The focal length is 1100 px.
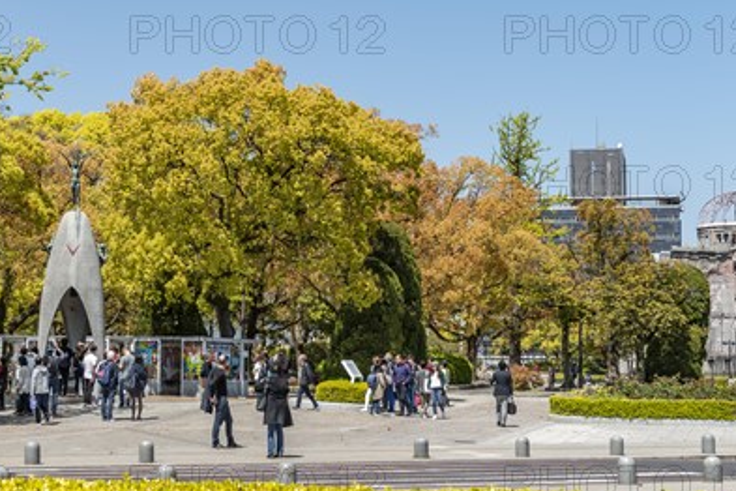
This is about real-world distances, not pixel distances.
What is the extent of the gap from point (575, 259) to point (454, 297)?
24.5 feet

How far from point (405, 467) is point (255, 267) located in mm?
22702

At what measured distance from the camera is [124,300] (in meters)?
49.8

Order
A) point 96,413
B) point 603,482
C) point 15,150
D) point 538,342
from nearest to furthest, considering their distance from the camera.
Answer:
point 603,482 → point 96,413 → point 15,150 → point 538,342

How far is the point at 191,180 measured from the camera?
3959cm

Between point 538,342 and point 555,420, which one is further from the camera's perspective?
point 538,342

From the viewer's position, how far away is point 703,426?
94.2 ft

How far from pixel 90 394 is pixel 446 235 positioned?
24865 mm

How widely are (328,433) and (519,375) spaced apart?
29.5 m

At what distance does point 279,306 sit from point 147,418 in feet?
79.5

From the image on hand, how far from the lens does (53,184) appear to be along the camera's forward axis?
4757 centimetres

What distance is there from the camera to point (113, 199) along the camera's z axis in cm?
4149

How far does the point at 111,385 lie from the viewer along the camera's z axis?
1093 inches

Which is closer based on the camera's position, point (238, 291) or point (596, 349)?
point (238, 291)

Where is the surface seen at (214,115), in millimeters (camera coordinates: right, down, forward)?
(-5665, -4803, 40446)

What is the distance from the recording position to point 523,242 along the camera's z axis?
54229 millimetres

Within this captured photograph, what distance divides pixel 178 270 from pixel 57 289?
6632 mm

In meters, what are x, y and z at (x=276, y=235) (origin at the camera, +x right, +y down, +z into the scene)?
(-3.42, -0.38, 41.03)

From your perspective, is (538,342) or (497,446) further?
(538,342)

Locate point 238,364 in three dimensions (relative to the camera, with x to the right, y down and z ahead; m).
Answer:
(-4.55, 4.19, 38.70)

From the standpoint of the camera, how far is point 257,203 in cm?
3956

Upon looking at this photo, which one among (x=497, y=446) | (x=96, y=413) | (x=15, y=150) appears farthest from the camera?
(x=15, y=150)

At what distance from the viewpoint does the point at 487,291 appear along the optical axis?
2111 inches
